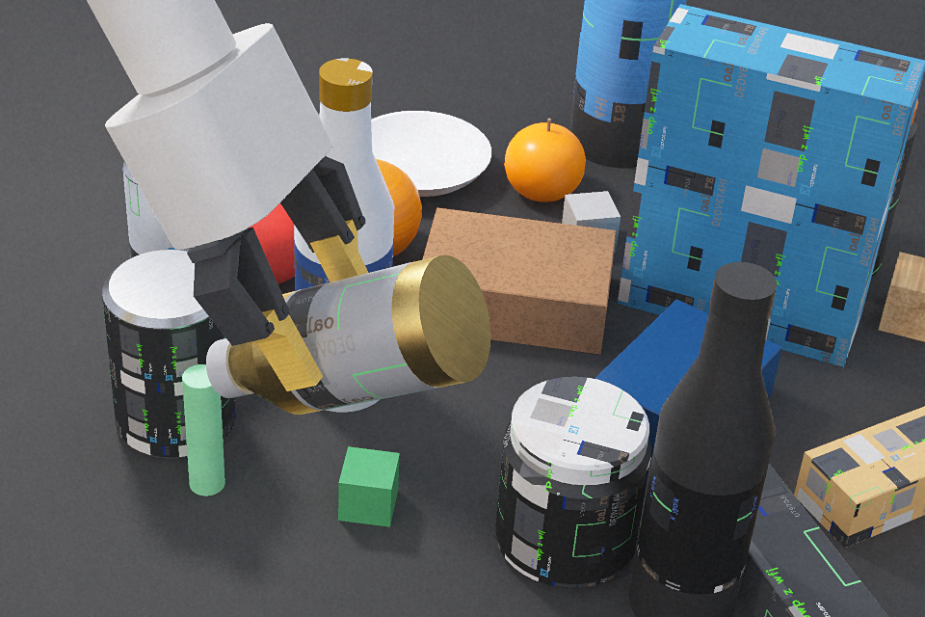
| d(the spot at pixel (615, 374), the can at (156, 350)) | 0.284 m |
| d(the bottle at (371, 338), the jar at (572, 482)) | 0.190 m |
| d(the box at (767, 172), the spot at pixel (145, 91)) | 0.462 m |
